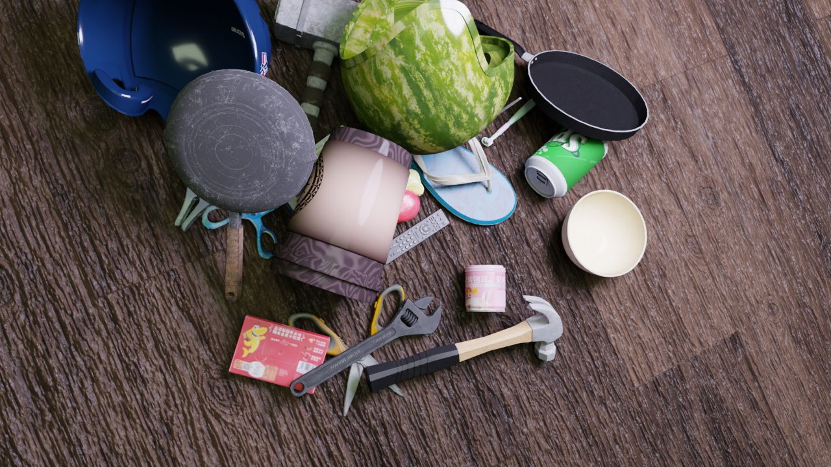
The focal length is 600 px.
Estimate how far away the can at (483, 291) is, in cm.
98.9
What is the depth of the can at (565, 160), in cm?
104.5
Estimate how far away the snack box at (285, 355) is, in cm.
91.1
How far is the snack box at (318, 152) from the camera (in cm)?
94.9
